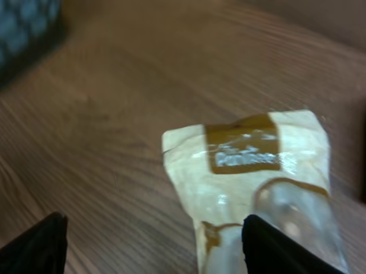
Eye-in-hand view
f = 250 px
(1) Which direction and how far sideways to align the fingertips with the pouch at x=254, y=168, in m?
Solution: right: 0.089 m
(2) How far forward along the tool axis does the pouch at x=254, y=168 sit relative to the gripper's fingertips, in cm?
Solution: 13.1 cm
